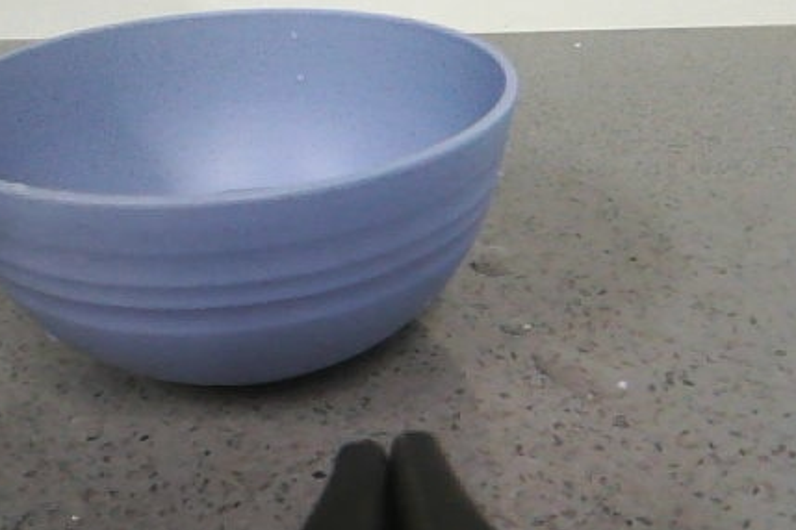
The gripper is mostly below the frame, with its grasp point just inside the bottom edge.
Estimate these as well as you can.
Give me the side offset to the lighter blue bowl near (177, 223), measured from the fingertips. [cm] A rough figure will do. left 4
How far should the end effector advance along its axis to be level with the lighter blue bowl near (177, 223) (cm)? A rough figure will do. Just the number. 7
